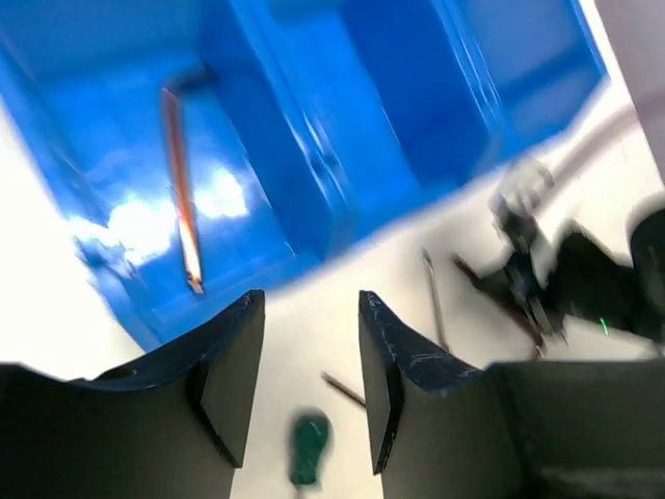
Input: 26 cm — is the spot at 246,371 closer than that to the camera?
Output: yep
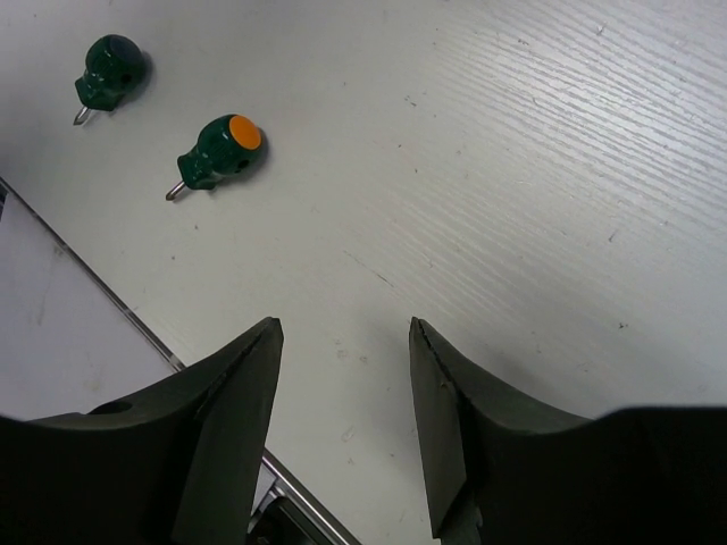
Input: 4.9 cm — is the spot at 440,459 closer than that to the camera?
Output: nope
